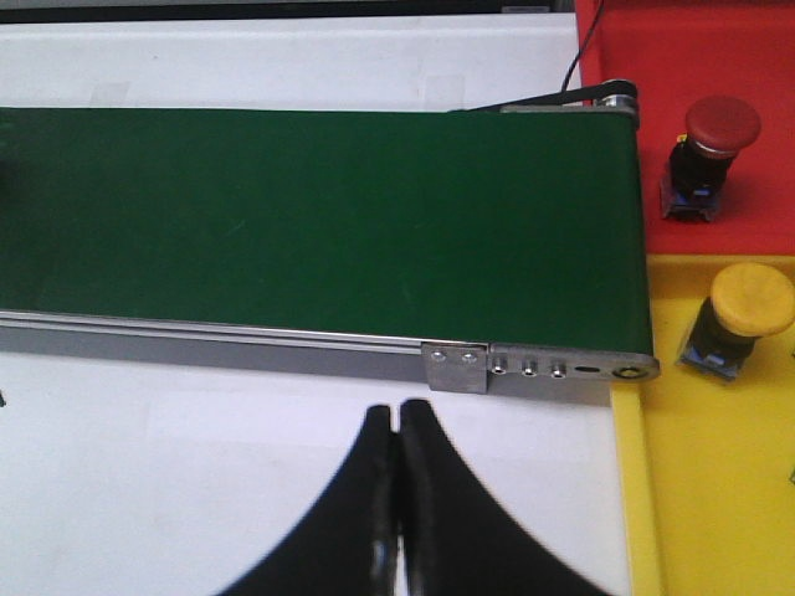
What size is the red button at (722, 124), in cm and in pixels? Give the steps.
True size ≈ 3.6 cm
Edges: (722, 96), (722, 157)
Apparent size = 157 − 96 = 61 px
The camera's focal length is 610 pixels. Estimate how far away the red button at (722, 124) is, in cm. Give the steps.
Depth = focal length × true size ÷ apparent size = 610 × 3.6 ÷ 61 = 36.0 cm
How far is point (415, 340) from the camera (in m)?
0.311
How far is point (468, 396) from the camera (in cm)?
36.6
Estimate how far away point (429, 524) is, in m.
0.074
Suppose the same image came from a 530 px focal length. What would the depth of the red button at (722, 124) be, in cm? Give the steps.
Depth = focal length × true size ÷ apparent size = 530 × 3.6 ÷ 61 = 31.3 cm
